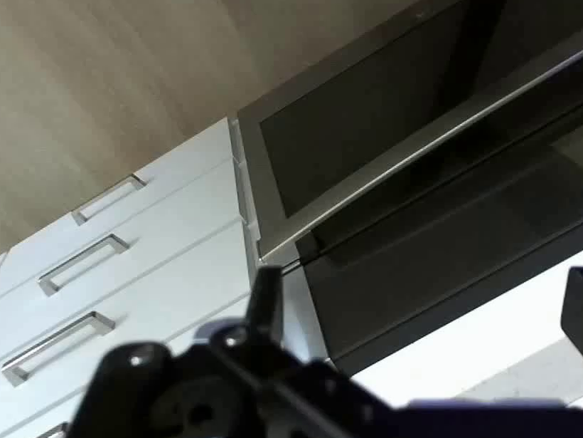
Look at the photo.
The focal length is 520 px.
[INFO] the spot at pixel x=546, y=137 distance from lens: 46.5 centimetres
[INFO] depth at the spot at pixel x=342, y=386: 9.1 centimetres
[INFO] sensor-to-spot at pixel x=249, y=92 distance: 103.3 centimetres
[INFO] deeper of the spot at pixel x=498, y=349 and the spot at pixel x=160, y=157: The spot at pixel x=160, y=157
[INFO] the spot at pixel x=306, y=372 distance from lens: 9.5 centimetres
